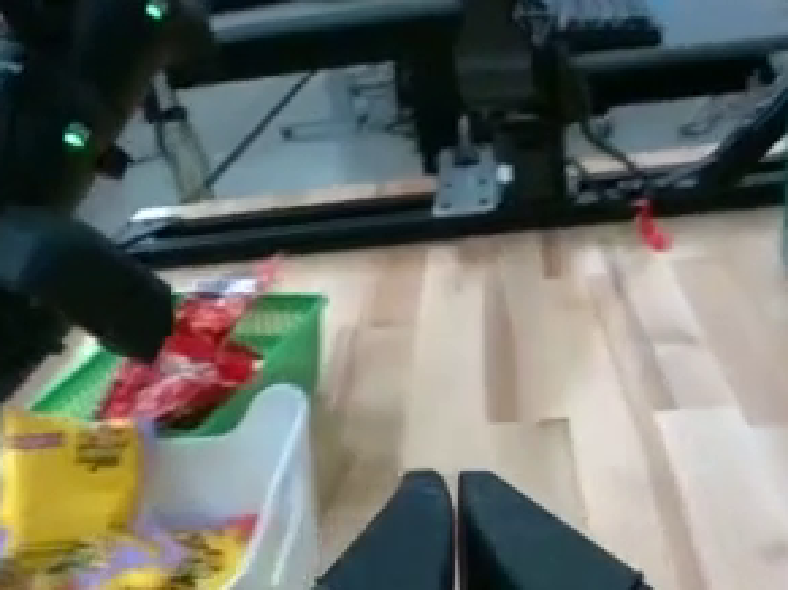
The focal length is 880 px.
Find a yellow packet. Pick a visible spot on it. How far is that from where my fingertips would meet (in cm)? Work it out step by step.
Where the fingertips would meet: pixel (454, 508), depth ≈ 11.0 cm
Yellow packet: pixel (69, 458), depth ≈ 37.2 cm
Ahead = object depth − fingertip depth = 37.2 − 11.0 = 26.2 cm
Right of the fingertips ≈ -13.9 cm
Down from the fingertips ≈ 2.5 cm
Total distance = √(ahead² + right² + down²) = √(26.2² + (-13.9)² + 2.5²) = 29.8 cm
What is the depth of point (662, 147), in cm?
97.6
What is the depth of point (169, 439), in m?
0.40
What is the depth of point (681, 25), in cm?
106.5
